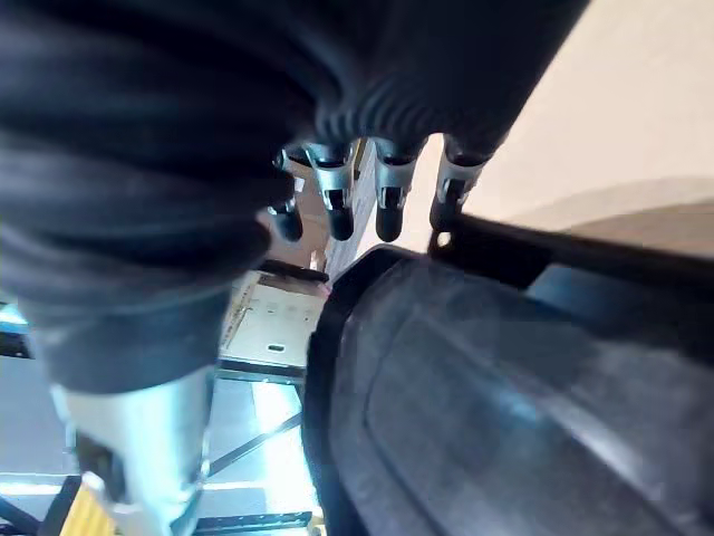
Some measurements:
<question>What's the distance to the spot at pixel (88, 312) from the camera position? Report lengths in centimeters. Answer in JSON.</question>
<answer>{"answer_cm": 5.8}</answer>
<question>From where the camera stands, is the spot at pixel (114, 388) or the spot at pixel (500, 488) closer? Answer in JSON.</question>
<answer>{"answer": "spot at pixel (114, 388)"}</answer>
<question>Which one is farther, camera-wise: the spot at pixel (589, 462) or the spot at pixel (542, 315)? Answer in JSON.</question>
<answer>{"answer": "spot at pixel (542, 315)"}</answer>
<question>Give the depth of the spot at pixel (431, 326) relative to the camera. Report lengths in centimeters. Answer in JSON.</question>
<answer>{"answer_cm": 14.2}</answer>
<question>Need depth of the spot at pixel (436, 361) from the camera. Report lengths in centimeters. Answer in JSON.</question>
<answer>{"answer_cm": 13.8}</answer>
